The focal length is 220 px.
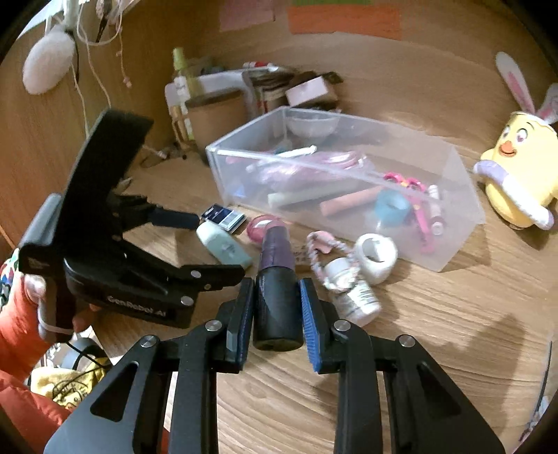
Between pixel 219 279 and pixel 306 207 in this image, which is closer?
pixel 219 279

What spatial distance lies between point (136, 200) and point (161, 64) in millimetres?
401

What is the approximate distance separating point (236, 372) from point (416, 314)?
0.149m

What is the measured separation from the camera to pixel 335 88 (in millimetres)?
331

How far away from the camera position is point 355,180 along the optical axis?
0.149m

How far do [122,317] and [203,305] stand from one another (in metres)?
0.091

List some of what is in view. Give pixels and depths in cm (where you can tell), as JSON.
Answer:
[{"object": "white braided keyring bottle", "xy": [352, 290]}, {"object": "black cap", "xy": [277, 279], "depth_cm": 10.8}]

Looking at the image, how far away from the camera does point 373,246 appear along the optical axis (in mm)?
163

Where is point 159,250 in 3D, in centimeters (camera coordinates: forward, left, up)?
(21.5, 12.7, -2.0)

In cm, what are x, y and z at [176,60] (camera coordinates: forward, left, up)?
(25.6, 17.0, 29.7)

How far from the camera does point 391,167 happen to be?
0.263 meters

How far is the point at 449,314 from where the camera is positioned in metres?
0.129

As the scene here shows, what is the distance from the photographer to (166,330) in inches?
5.93

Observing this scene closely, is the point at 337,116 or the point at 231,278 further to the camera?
the point at 337,116

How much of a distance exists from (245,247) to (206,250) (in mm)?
40

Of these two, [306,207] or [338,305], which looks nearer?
[338,305]

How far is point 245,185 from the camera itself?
21.7 centimetres

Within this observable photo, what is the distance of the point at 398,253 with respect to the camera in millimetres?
173
